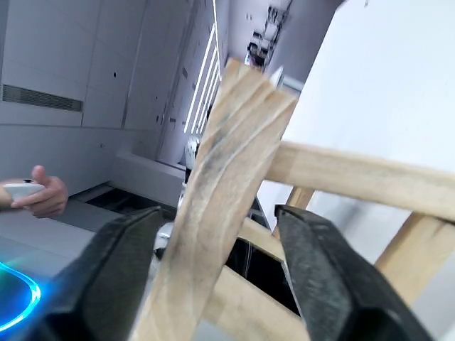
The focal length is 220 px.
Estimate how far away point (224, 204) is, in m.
0.10
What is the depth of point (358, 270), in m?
0.06
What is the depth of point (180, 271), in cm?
9.3
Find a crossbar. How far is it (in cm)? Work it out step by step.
Location: (355, 178)
Edge pixels: (360, 199), (370, 156)
Span in the image = sqrt((370 - 360)**2 + (199 - 156)**2) = 44 px
True span ~ 2.1 cm
Distance from the camera = focal length * true span / span in the image = 220 * 2.1 / 44 = 10.5 cm
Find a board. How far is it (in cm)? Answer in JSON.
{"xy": [214, 206], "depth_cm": 9.6}
